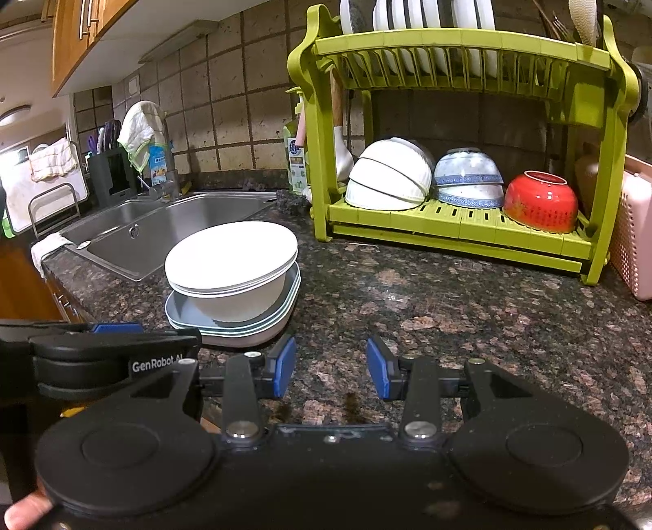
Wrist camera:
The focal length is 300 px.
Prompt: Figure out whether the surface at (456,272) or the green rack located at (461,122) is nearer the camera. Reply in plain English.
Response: Looks like the surface at (456,272).

